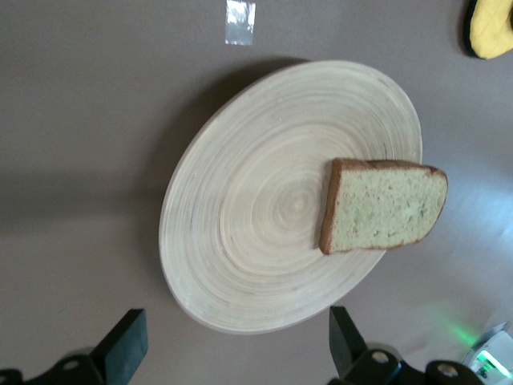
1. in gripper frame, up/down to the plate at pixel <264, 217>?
up by 2.6 cm
